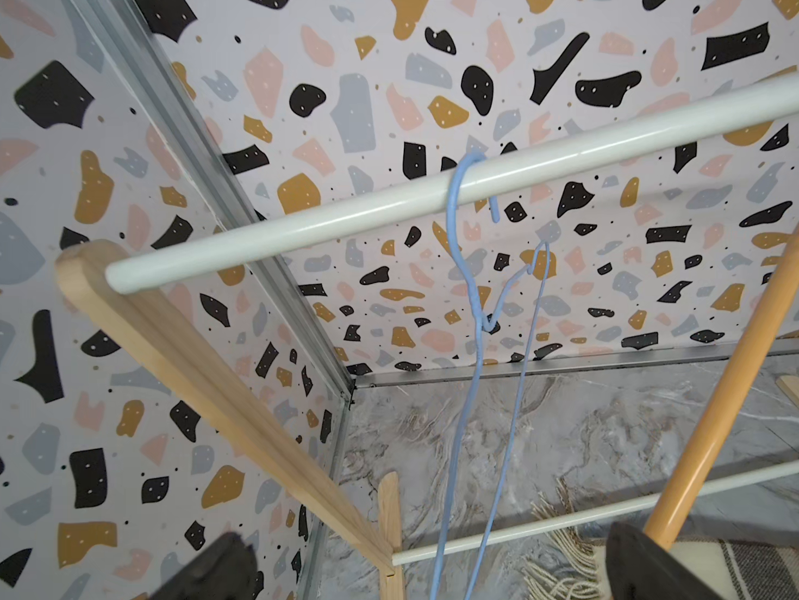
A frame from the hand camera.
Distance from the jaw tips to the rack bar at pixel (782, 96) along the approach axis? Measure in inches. 3.3in
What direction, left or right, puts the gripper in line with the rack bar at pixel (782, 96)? right
